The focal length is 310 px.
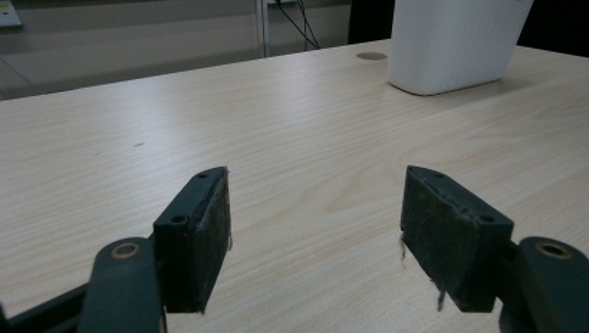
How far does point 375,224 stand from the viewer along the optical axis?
18.1cm

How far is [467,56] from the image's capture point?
1.085ft

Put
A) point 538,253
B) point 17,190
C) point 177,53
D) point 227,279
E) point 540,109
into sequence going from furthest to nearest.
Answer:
1. point 177,53
2. point 540,109
3. point 17,190
4. point 227,279
5. point 538,253

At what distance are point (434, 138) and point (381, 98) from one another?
0.096 meters

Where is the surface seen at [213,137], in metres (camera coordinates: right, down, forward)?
(-0.072, -0.026, 0.274)

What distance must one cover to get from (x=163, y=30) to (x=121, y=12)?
172mm

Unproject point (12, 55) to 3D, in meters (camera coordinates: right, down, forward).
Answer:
(-1.087, -0.429, 1.170)

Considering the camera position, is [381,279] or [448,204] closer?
[448,204]

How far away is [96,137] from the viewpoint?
27.6 centimetres

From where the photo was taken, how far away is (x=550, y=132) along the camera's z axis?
274 millimetres

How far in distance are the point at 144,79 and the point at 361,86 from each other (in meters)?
0.288

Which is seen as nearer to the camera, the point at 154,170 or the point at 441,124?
the point at 154,170

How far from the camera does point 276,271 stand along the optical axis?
15.4cm

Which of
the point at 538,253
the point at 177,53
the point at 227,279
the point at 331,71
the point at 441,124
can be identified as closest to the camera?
the point at 538,253

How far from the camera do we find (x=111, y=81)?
4.532 ft

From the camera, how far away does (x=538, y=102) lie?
329 millimetres

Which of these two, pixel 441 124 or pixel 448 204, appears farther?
pixel 441 124

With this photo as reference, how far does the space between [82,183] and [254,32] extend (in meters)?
1.534

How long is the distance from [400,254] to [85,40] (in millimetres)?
1534

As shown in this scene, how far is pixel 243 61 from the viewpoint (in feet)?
5.356

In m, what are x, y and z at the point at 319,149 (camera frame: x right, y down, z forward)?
(0.020, -0.013, 0.253)

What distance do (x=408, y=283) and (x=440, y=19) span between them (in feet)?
0.858

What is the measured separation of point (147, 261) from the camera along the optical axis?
0.205 feet
